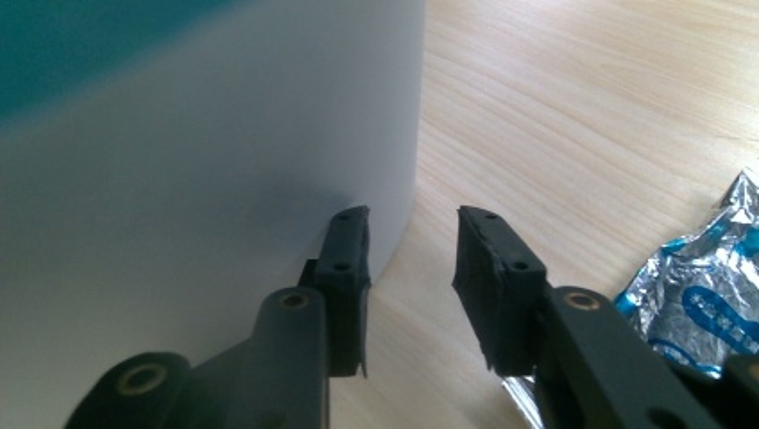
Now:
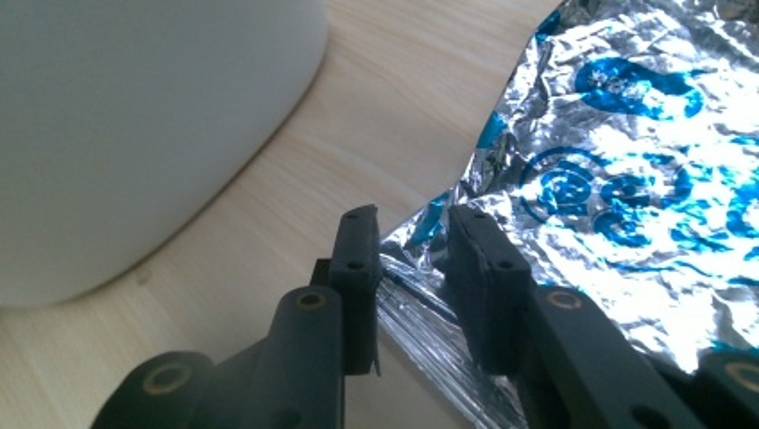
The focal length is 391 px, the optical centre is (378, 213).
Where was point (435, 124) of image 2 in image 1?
hidden
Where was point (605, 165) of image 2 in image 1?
hidden
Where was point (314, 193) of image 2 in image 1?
[399, 359]
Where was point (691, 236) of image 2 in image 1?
out of view
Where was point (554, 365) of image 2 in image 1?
on the gripper
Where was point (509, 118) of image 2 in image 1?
hidden
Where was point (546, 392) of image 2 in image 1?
on the gripper
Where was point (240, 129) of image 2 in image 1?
hidden
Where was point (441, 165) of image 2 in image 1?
hidden
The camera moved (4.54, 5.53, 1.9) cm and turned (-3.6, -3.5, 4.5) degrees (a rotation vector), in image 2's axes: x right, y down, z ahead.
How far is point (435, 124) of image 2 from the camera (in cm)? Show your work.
In image 1: hidden, so can't triangulate
Estimated depth ≈ 14.6 cm
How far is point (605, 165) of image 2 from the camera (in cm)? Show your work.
In image 1: hidden, so can't triangulate
Estimated depth ≈ 9.8 cm
